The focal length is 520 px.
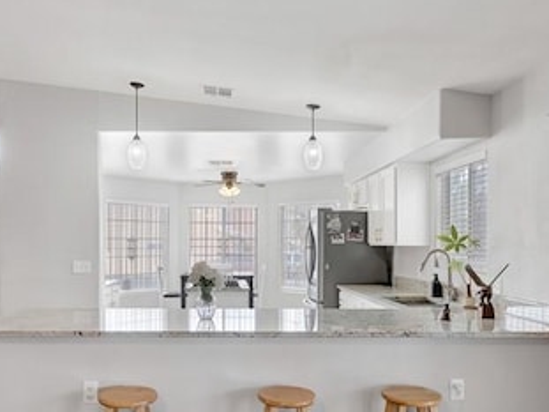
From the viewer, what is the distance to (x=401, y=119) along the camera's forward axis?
14.3 ft

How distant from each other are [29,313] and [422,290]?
3240 mm

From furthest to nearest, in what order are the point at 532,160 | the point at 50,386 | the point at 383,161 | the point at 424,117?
the point at 383,161 > the point at 424,117 > the point at 532,160 > the point at 50,386

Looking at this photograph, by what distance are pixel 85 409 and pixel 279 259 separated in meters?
5.58

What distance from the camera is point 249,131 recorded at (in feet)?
15.5

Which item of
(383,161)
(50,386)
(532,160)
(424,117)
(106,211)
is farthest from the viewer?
(106,211)

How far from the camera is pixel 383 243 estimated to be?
496cm

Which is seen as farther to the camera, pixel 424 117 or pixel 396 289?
pixel 396 289

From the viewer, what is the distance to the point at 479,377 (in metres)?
2.84

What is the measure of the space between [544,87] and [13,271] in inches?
160

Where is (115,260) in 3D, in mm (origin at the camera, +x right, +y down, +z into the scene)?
(-2315, 799, 7304)

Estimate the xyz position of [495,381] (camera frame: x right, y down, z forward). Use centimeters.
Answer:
(116, 94, 285)

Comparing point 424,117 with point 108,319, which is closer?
point 108,319

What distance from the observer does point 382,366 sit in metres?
2.80

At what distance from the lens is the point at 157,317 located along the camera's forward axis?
2972 mm

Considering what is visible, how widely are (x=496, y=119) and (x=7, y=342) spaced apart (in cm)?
324

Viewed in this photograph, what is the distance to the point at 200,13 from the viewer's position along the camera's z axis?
106 inches

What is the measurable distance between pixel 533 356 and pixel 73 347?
2.45m

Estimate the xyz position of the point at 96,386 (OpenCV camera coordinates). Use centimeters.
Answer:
(-95, 95, 261)

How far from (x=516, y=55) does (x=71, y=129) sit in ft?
11.0

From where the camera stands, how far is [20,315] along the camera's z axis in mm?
2970

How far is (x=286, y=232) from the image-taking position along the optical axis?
811 cm

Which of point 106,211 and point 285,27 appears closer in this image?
point 285,27
